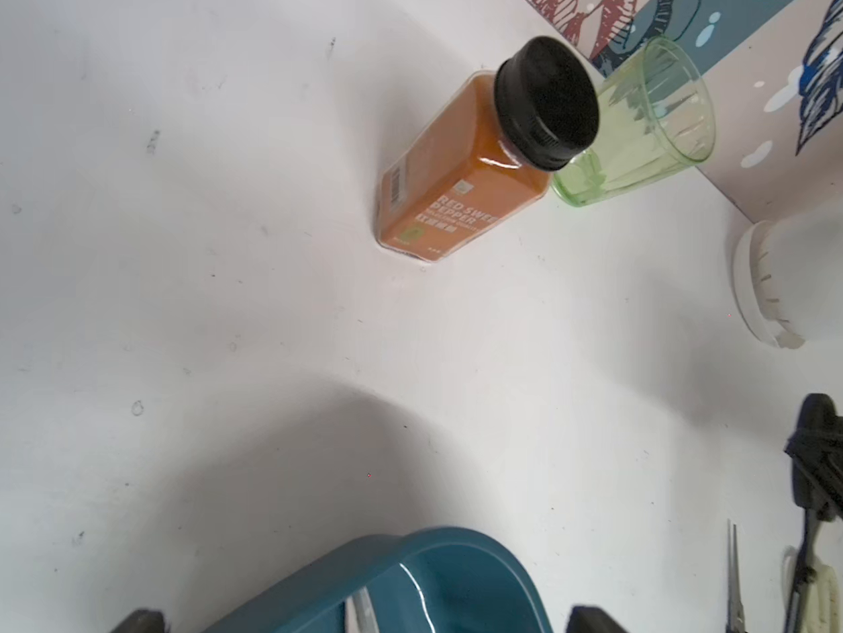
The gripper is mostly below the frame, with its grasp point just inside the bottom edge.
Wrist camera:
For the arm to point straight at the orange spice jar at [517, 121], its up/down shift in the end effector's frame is 89 mm up.
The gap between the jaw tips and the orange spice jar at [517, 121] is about 162 mm.
